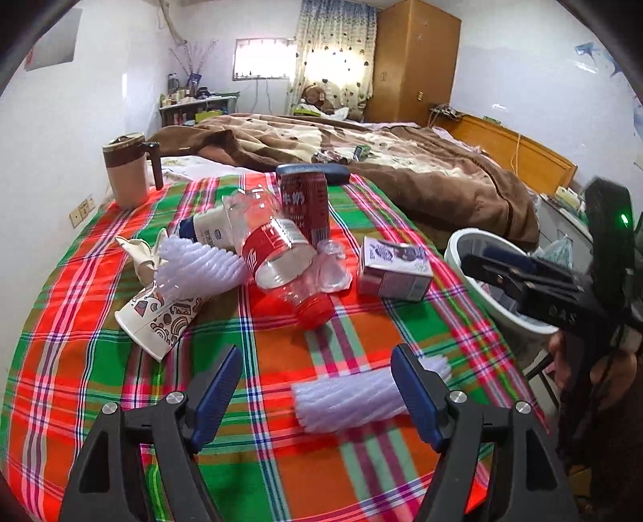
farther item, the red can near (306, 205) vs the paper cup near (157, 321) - The red can.
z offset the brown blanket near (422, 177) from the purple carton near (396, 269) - 0.50 m.
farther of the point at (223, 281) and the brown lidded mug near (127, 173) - The brown lidded mug near (127, 173).
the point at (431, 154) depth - 1.20 m.
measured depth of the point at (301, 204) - 0.24 m.
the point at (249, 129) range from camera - 0.97 m.
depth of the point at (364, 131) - 1.55 m.
